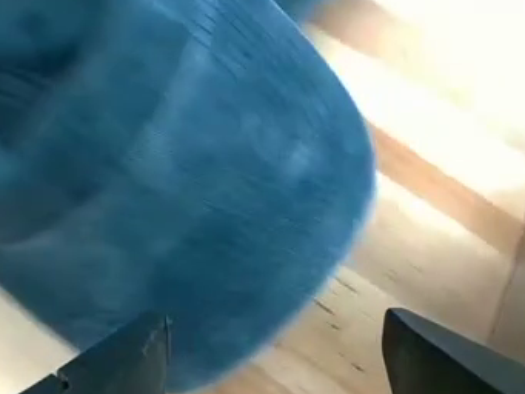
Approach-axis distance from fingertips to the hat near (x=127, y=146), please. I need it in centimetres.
Estimated 6.1 centimetres.
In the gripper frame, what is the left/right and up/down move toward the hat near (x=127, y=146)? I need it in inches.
You'd move 1.8 inches left and 1.2 inches up.
